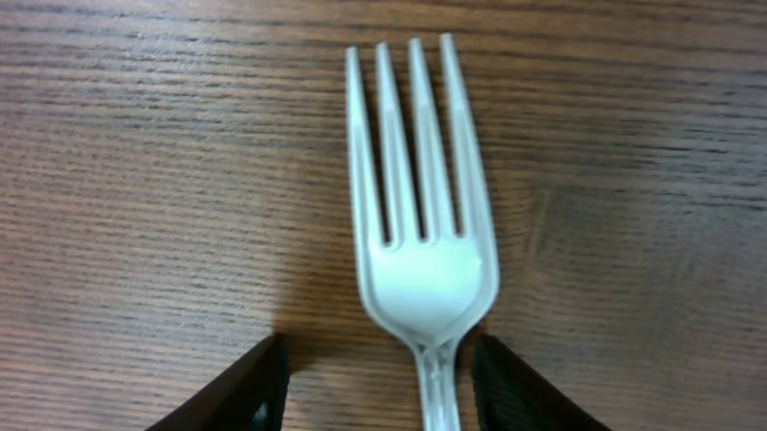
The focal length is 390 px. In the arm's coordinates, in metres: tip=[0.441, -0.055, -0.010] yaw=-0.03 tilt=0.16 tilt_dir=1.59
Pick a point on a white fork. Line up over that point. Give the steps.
White fork: pixel (427, 275)
Where the gripper would land: (380, 347)
Gap right in the picture: about 0.010 m
Gap up in the picture: about 0.022 m
Picture right, in the arm's axes = (cos(yaw), sin(yaw)) = (cos(-0.03), sin(-0.03)) = (1.000, -0.030)
Picture up, in the arm's axes = (-sin(yaw), cos(yaw)) = (0.030, 1.000)
Move = gap right * picture right + gap up * picture up = 0.010 * (1.000, -0.030) + 0.022 * (0.030, 1.000) = (0.011, 0.022) m
Goal = tip + move = (0.441, -0.055) + (0.011, 0.022) = (0.452, -0.033) m
Distance to move = sqrt(0.011^2 + 0.022^2) = 0.025 m
Lined up before moving (within 0.02 m)? 0.025 >= 0.02, so no
